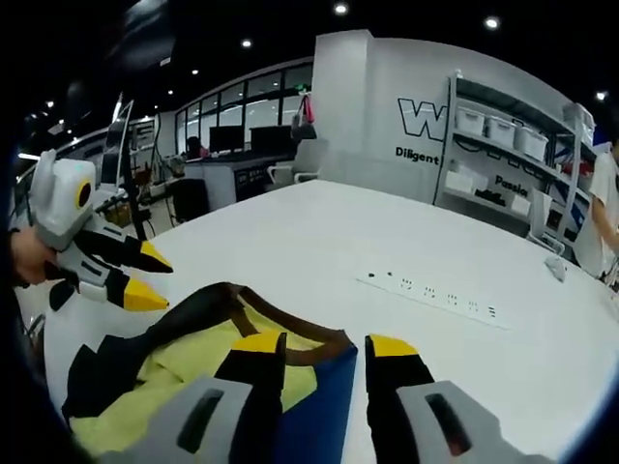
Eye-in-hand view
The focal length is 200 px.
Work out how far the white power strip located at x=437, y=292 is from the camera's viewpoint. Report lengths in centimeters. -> 29.0 cm
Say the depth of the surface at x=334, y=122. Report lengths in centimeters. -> 211.3 cm
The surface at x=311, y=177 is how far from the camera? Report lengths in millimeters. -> 1916 mm
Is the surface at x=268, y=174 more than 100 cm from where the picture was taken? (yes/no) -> yes
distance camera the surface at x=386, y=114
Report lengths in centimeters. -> 200.8 cm
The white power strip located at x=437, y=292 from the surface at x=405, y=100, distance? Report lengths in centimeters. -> 245.5 cm
